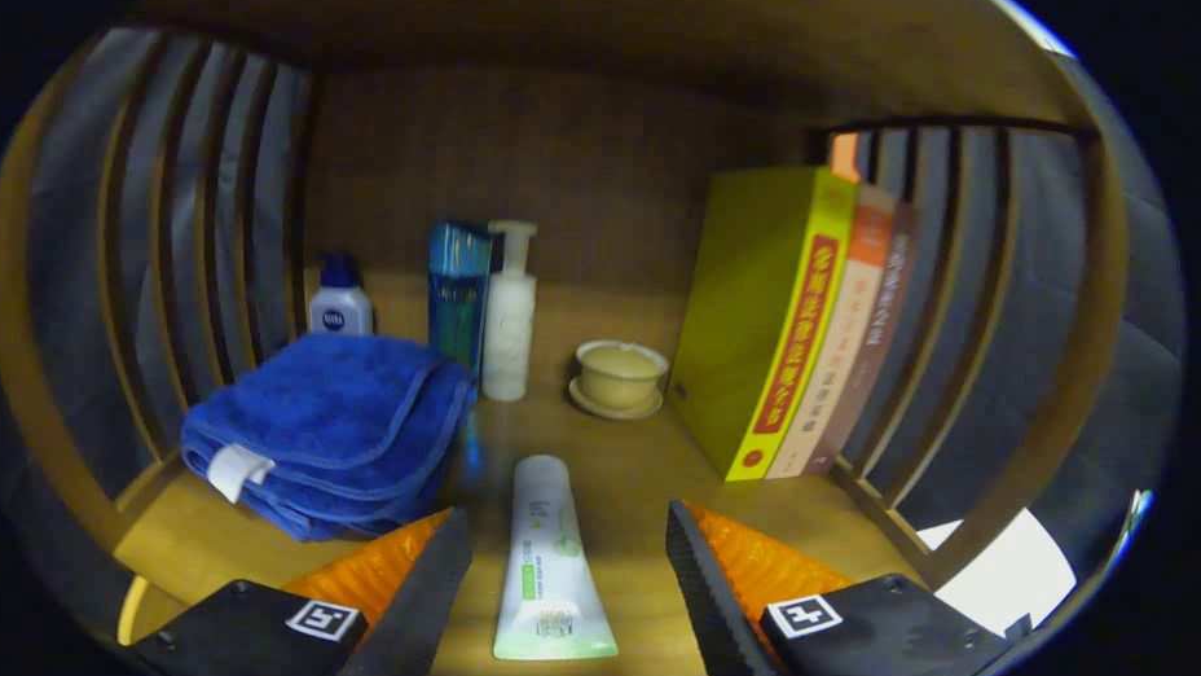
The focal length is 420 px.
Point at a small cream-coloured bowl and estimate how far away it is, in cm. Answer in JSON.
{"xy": [620, 376], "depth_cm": 37.5}
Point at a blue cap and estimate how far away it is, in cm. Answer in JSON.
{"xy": [460, 244], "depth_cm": 33.6}
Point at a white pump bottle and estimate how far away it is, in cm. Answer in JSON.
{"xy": [511, 295], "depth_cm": 38.4}
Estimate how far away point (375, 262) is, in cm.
40.4
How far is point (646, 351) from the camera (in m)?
0.43
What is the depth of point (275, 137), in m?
0.27
